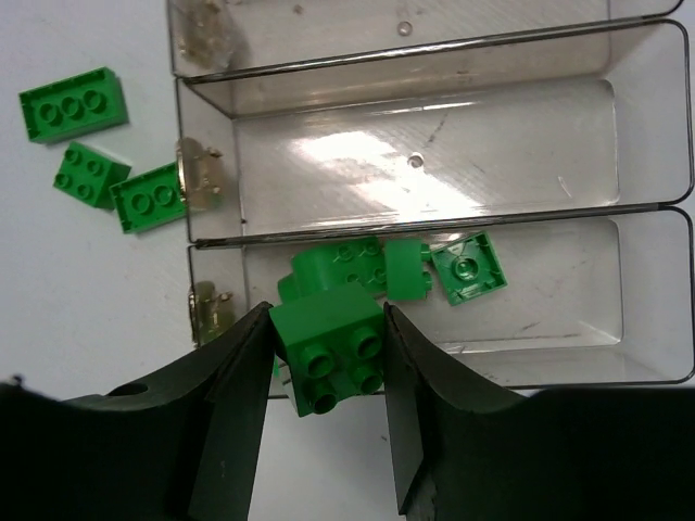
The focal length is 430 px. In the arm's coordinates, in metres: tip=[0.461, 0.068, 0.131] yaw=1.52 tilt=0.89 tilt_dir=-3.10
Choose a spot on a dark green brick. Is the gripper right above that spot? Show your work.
Dark green brick: pixel (329, 358)
Where the gripper would land: (329, 314)
Offset right in the picture ≈ 0.003 m
Offset up in the picture ≈ -0.009 m
Picture right, in the arm's axes = (cos(yaw), sin(yaw)) = (cos(1.52), sin(1.52)) = (0.051, 0.999)
Picture up, in the arm's axes = (-sin(yaw), cos(yaw)) = (-0.999, 0.051)
Move = offset right * picture right + offset up * picture up = 0.003 * (0.051, 0.999) + (-0.009) * (-0.999, 0.051) = (0.009, 0.003) m
New position = tip + move = (0.461, 0.068) + (0.009, 0.003) = (0.470, 0.071) m
Distance to move = sqrt(0.009^2 + 0.003^2) = 0.009 m
Lined up (within 0.02 m)? 0.009 < 0.02, so yes
